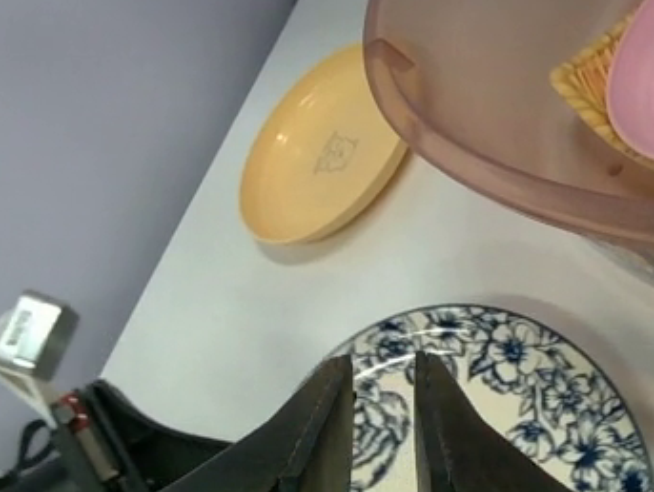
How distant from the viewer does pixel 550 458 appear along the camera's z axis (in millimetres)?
360

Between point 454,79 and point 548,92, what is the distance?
0.072 m

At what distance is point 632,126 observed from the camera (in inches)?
14.64

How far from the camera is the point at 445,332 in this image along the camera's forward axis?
1.464ft

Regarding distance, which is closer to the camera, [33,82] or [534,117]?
[534,117]

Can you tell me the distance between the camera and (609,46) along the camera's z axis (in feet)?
1.422

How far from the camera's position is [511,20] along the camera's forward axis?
1.411 ft

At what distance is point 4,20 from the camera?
741 mm

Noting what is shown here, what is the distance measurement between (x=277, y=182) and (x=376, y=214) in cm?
13.9

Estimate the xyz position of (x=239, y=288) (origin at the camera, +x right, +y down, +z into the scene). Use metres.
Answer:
(-0.073, 0.037, 0.653)

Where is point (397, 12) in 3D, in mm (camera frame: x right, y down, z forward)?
(37, -120, 390)

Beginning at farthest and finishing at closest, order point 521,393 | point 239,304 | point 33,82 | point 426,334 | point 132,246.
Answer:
point 132,246, point 33,82, point 239,304, point 426,334, point 521,393

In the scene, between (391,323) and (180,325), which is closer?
(391,323)

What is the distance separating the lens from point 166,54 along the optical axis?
83.6cm

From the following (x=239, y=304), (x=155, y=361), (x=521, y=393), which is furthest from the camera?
(x=155, y=361)

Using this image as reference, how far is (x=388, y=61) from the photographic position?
0.361 meters

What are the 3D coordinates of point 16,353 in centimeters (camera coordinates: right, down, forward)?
(-15.5, 5.5, 39.5)

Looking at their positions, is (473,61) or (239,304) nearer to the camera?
(473,61)

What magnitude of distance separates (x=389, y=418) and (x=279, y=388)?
0.127 meters

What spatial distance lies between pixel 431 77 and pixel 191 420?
363 millimetres

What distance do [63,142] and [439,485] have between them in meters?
0.765

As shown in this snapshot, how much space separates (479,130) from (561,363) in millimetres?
128

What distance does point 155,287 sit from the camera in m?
0.763
